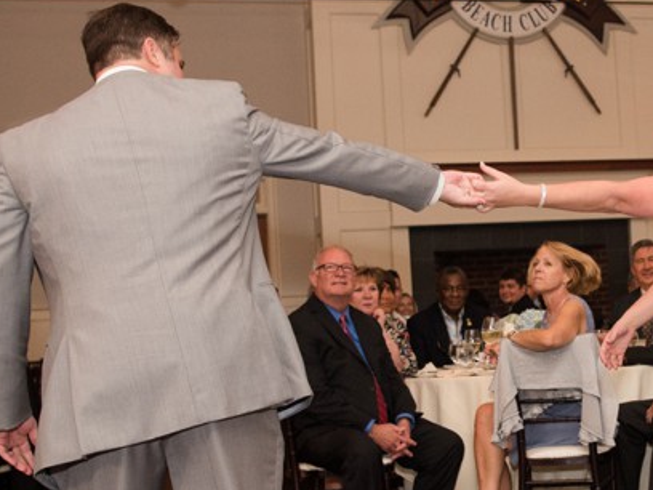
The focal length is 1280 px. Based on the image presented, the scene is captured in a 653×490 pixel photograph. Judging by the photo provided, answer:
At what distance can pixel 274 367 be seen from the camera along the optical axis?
2382mm

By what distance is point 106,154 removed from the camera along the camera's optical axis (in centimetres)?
237

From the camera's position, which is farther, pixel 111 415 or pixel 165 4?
pixel 165 4

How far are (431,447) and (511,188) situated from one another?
2657 millimetres

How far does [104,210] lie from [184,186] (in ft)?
0.48

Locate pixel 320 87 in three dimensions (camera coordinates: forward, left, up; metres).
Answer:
(10.72, 0.03, 1.28)

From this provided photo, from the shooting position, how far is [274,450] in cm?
246

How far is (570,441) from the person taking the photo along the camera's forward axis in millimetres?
5174

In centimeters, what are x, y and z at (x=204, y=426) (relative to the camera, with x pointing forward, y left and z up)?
(238, 22, -33)

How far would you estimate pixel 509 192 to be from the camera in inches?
109

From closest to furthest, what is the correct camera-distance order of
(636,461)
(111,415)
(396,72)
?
(111,415), (636,461), (396,72)

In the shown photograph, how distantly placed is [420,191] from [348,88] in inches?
326

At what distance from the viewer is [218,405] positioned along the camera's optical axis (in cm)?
230

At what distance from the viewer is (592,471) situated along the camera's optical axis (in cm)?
501

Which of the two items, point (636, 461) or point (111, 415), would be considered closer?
point (111, 415)

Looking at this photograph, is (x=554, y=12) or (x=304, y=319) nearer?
(x=304, y=319)

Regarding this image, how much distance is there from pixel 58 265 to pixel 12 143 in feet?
0.79

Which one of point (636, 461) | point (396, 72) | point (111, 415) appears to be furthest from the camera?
point (396, 72)

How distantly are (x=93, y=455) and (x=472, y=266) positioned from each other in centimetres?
898

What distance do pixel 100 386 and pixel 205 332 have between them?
208mm

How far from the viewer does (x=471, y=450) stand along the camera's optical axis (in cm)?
552

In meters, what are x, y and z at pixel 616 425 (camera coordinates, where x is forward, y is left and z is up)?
(5.15, -1.19, -0.74)

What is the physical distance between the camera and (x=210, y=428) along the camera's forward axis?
237cm
